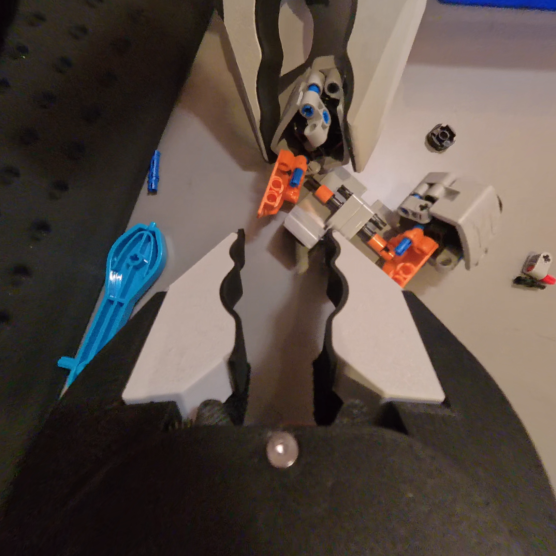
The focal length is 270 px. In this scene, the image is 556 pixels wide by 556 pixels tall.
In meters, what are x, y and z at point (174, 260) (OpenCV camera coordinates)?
(-0.056, -0.011, 0.153)

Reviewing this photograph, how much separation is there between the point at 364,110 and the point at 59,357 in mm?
177

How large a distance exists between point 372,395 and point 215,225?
0.12 m

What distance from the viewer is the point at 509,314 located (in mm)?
158

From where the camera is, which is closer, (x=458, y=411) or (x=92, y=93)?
(x=458, y=411)

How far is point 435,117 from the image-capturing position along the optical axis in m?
0.17

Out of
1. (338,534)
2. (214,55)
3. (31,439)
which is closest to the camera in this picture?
(338,534)

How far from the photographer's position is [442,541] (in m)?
0.04

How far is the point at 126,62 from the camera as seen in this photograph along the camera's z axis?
0.470 ft

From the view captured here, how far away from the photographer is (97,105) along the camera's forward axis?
0.14 m

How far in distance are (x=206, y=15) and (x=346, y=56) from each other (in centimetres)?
12.7

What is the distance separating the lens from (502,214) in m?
0.16

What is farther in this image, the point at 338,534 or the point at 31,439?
the point at 31,439

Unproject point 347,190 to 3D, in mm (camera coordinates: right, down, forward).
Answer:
(38, -48, 143)

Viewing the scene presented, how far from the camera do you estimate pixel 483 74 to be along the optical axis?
17.3cm

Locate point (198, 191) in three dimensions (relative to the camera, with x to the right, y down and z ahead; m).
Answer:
(-0.046, -0.051, 0.158)

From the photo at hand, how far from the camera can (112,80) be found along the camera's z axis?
0.14m

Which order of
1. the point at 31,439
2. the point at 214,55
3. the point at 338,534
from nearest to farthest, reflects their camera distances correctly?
the point at 338,534 → the point at 31,439 → the point at 214,55

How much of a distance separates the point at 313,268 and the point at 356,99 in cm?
8.4

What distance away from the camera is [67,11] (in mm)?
143

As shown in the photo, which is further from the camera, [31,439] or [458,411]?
[31,439]

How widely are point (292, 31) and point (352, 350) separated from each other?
0.16 m

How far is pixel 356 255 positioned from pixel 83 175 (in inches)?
5.42
